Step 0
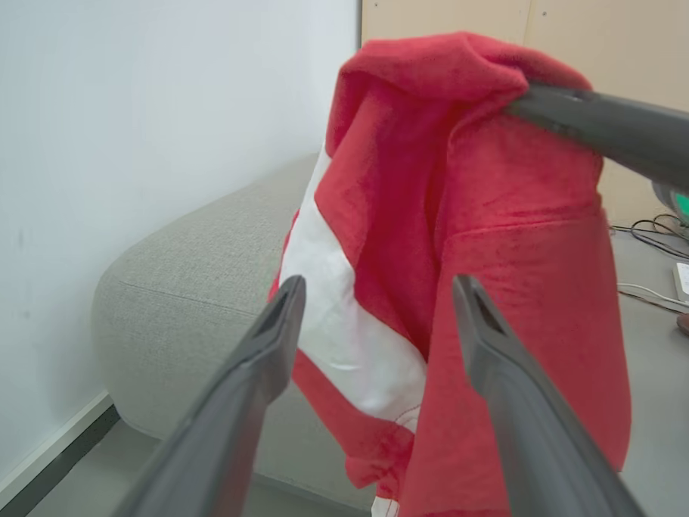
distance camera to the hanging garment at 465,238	146 millimeters
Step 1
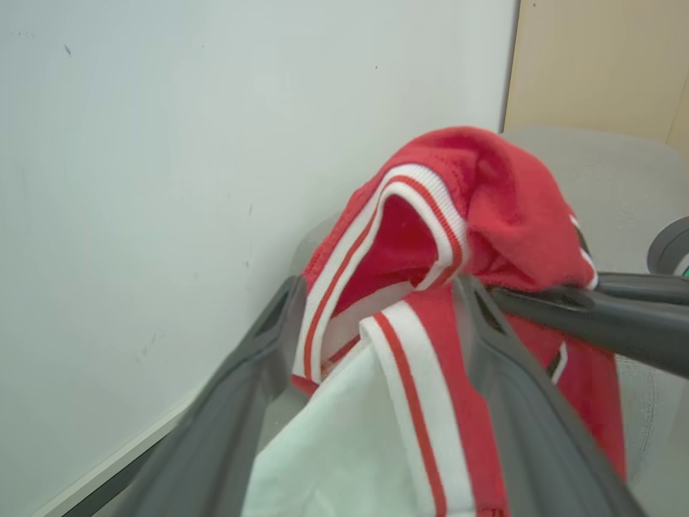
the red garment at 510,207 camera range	130 millimeters
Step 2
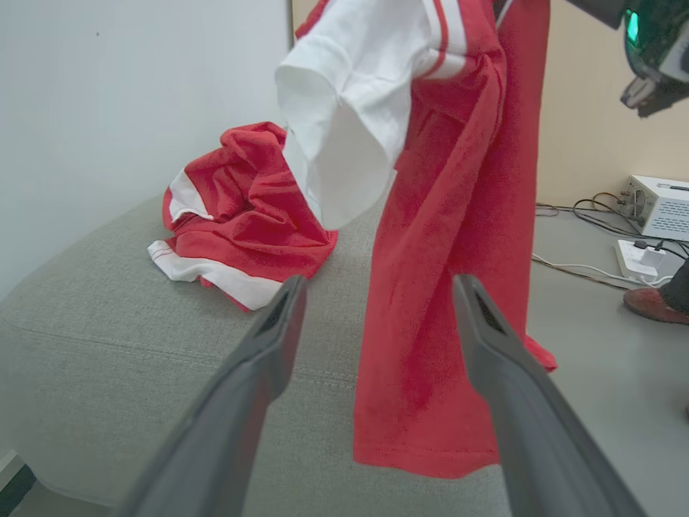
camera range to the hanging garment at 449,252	201 millimeters
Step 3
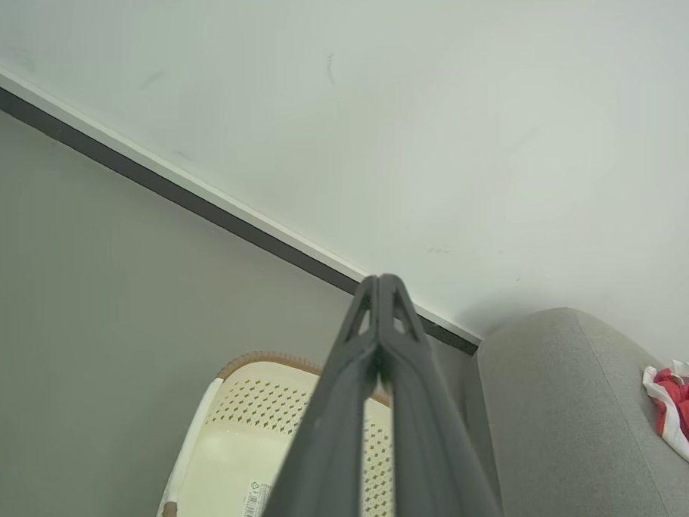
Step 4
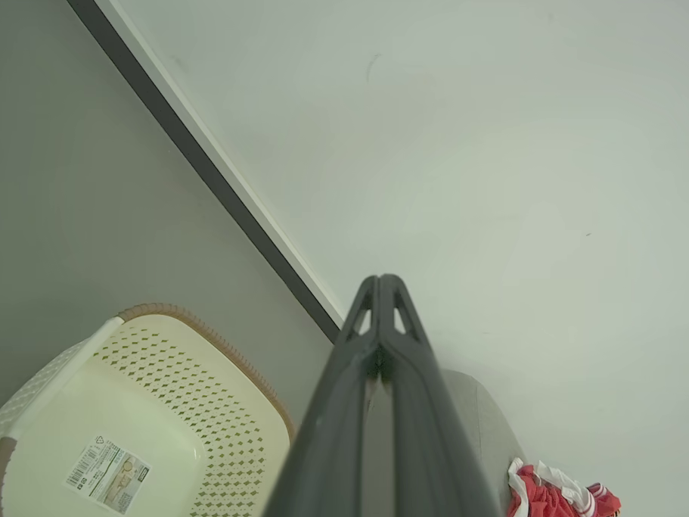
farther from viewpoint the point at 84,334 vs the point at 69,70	the point at 69,70
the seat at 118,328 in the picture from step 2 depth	335 millimeters
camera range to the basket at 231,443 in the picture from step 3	483 millimeters
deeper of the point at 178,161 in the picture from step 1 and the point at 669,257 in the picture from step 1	the point at 178,161 in the picture from step 1
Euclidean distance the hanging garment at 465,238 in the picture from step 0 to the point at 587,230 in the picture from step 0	45 millimeters
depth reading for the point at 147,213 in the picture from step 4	578 millimeters
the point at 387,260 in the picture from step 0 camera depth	173 millimeters
